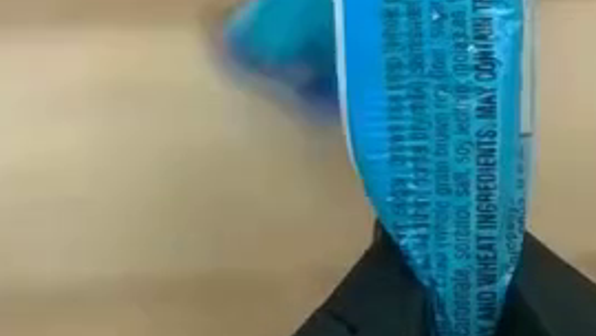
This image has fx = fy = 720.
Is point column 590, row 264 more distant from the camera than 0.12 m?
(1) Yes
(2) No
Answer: (1)
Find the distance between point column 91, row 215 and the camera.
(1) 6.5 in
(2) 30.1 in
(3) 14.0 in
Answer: (1)
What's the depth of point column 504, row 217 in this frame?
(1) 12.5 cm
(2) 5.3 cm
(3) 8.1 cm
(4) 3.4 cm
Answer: (3)
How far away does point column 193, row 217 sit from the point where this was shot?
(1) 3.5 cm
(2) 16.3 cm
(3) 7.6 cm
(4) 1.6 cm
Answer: (2)
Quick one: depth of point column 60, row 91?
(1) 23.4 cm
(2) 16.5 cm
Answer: (2)
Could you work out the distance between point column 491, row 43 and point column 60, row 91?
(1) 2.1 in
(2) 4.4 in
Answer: (2)
